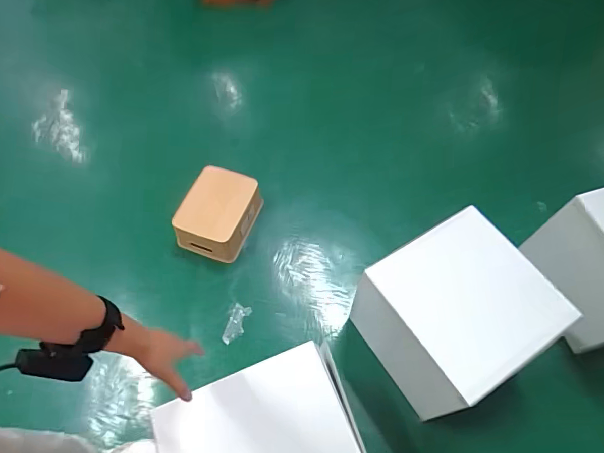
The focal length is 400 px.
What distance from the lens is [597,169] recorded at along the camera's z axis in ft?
4.300

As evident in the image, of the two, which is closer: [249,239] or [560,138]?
[249,239]

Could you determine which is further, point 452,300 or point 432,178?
point 432,178

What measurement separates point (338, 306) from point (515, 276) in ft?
1.429

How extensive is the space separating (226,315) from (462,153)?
1.054m

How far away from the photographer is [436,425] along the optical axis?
0.893 meters

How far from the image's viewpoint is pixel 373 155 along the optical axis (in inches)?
59.43

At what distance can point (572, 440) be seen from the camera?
80.6 cm

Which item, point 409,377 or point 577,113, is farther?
point 577,113

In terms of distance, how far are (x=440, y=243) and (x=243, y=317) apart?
536 mm

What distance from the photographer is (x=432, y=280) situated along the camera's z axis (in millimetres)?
810

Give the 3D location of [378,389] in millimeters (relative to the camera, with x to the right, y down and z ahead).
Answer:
(185, 396, 962)

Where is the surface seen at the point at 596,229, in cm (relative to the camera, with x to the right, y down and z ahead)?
(67.2, 0.8, 90.4)

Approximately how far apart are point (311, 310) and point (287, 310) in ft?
0.209

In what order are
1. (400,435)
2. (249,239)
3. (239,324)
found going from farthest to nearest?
(249,239) → (239,324) → (400,435)

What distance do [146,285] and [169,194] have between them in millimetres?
427

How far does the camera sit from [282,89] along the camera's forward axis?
1782 millimetres

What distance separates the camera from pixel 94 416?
0.910m

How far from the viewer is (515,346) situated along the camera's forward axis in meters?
0.733

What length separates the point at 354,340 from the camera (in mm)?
1014

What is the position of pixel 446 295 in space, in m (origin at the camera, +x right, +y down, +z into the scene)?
(0.292, 0.139, 0.797)

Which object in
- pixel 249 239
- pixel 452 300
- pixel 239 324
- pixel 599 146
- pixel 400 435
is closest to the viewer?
pixel 452 300

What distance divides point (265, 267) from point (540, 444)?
0.751 m
